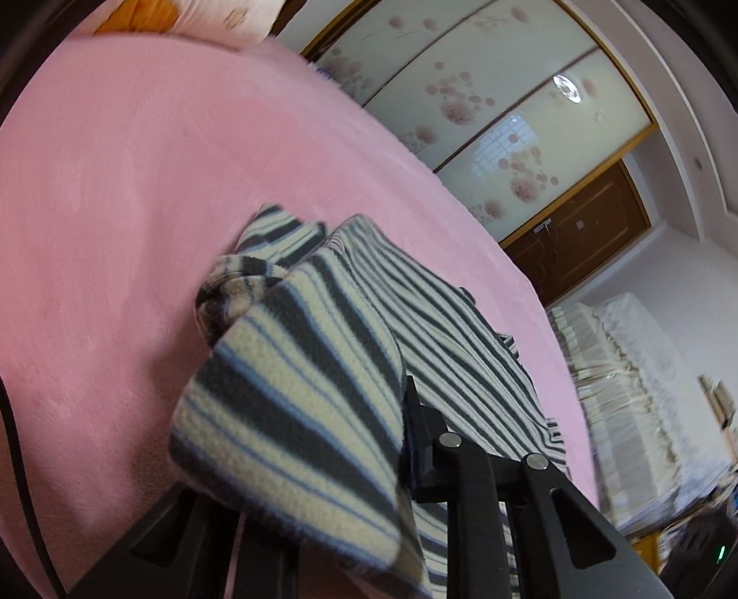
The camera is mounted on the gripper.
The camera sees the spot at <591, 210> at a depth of 206.2 cm.
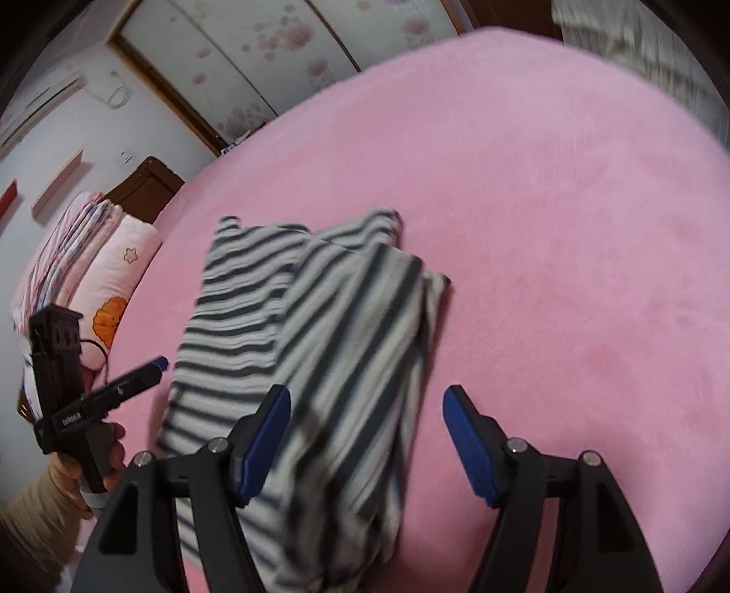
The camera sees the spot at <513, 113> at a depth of 19.9 cm.
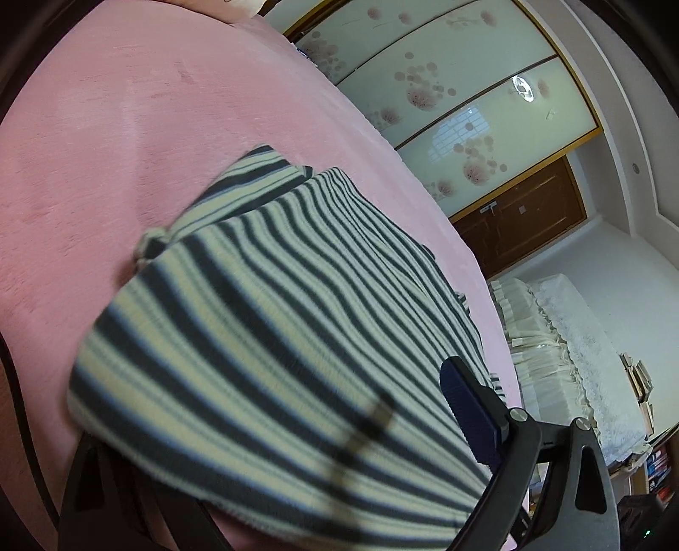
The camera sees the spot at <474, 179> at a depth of 171.0 cm.
